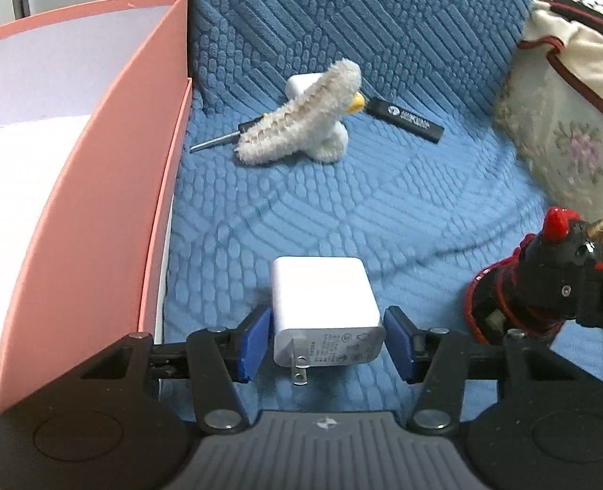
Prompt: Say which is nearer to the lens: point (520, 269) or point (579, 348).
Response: point (520, 269)

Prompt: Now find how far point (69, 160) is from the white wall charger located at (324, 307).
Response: ~11.0 cm

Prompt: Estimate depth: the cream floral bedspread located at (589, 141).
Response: ~25.2 cm

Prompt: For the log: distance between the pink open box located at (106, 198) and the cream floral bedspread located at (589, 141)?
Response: ~38.3 cm

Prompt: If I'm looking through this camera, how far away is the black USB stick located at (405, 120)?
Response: ~33.5 cm

